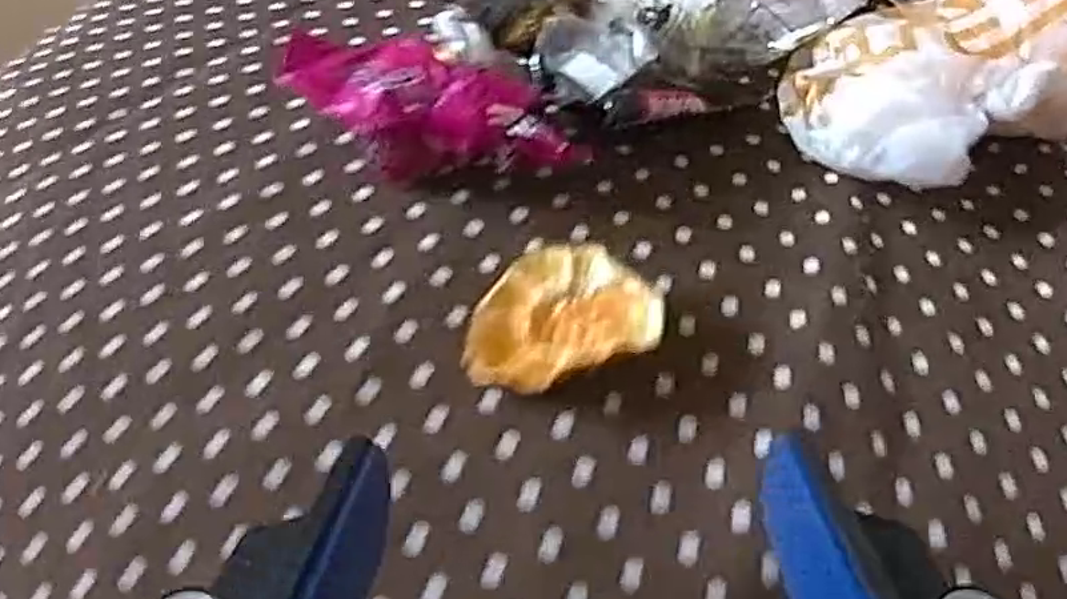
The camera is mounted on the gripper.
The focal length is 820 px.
Q: Estimate the crumpled orange wrapper at (564, 334)'s real width, not how big it looks in the image.
[1] 7.5cm
[2] 2.2cm
[3] 13.7cm
[4] 4.1cm
A: 4
Q: What distance is the dotted brown worktop at (1034, 421) from the camera at?
[1] 16.4cm
[2] 35.3cm
A: 1
